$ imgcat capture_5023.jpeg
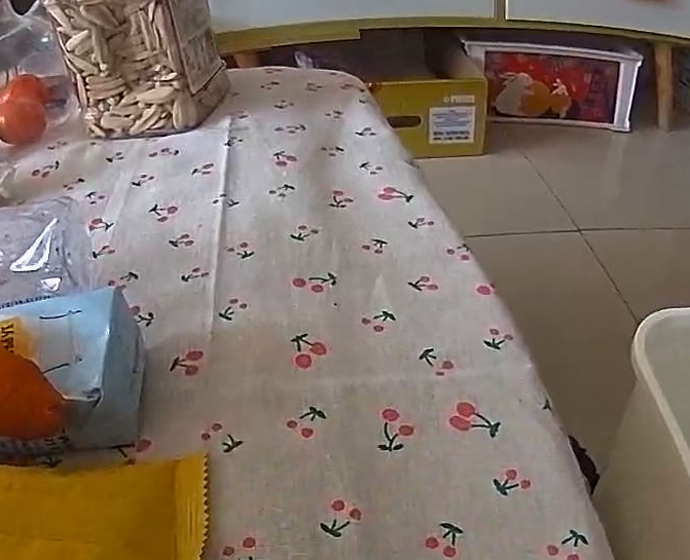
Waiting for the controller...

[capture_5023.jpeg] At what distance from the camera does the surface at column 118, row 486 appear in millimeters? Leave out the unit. 179
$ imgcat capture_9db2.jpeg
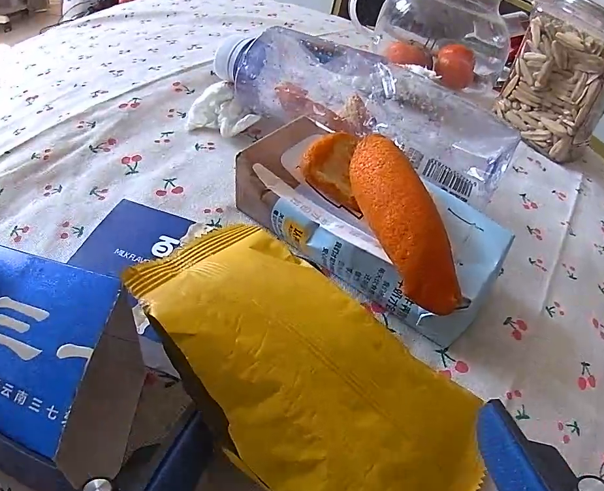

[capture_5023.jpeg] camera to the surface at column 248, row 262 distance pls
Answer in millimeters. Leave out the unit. 285
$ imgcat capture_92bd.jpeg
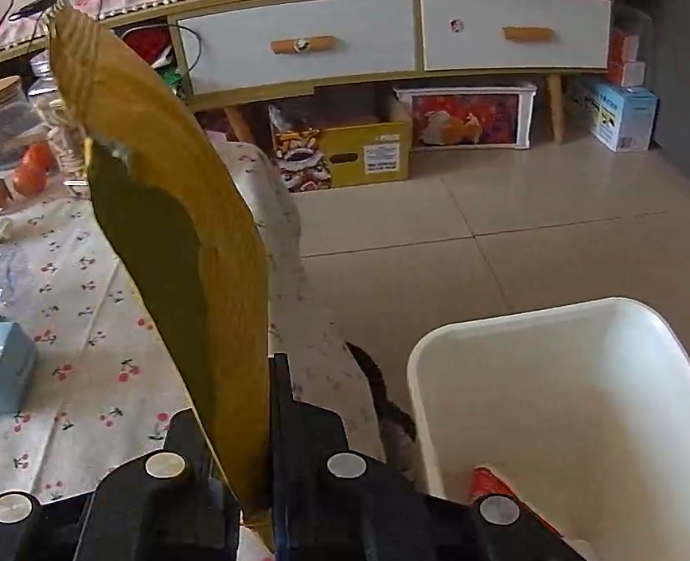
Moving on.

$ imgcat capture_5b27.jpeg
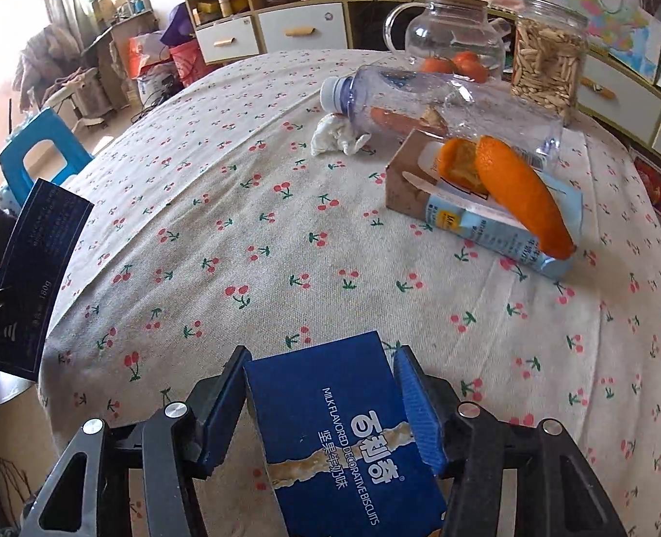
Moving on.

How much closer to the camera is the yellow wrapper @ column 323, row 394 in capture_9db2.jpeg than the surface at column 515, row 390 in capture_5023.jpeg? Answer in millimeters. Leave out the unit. 127
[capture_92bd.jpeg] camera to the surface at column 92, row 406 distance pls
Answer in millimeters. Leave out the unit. 248
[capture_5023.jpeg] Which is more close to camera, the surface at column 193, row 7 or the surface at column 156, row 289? surface at column 156, row 289
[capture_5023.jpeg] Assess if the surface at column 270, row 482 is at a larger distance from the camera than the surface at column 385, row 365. No
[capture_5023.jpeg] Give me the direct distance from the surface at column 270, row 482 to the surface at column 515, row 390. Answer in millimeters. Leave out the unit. 98
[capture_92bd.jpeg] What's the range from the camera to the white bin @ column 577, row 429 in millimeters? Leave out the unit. 437
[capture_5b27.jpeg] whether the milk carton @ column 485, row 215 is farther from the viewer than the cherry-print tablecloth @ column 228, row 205 No
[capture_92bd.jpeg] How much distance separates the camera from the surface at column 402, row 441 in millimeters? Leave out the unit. 438
